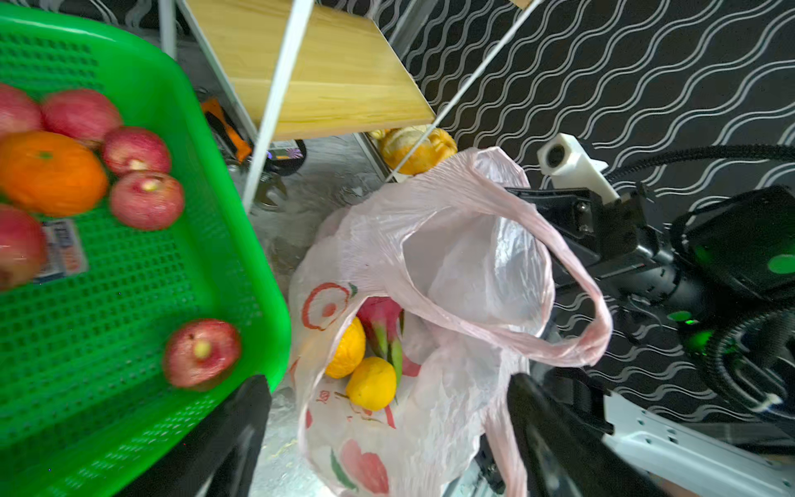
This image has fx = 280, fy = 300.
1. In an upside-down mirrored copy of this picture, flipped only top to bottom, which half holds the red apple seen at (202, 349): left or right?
left
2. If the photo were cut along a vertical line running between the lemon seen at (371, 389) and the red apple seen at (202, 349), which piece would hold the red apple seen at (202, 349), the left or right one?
left
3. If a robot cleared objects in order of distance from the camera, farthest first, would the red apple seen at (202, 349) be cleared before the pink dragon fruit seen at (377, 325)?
no
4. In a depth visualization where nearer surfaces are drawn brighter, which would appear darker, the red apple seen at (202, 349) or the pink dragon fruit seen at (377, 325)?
the pink dragon fruit
